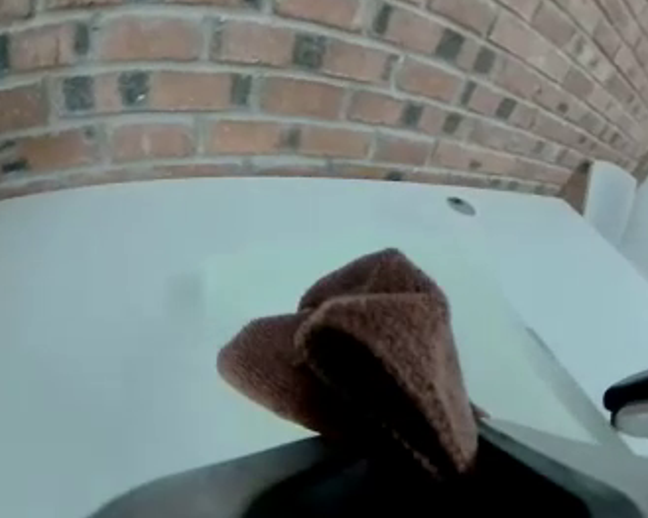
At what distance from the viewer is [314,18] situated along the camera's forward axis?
1.021ft

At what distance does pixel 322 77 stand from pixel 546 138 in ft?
1.753

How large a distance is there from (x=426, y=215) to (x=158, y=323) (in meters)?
0.370

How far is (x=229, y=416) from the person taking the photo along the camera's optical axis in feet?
0.699

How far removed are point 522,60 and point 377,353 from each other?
58.2 centimetres

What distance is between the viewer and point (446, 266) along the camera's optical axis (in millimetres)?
362

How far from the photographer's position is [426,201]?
0.472 m

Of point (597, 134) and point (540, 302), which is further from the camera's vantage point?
point (597, 134)

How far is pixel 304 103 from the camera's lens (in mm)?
387

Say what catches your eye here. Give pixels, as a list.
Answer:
- bunched reddish-brown terry cloth (375,353)

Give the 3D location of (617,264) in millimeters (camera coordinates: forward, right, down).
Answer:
(468, 669, 4)

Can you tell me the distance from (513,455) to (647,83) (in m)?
1.063

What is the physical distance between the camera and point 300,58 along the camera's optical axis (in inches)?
13.50

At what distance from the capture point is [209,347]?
0.251 meters

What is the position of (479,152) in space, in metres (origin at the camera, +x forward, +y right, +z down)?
(0.522, 0.296, -0.222)

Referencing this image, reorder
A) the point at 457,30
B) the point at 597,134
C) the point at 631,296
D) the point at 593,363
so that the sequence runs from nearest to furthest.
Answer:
the point at 593,363 < the point at 457,30 < the point at 631,296 < the point at 597,134

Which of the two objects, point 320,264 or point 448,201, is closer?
point 320,264

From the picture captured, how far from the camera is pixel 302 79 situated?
363 mm
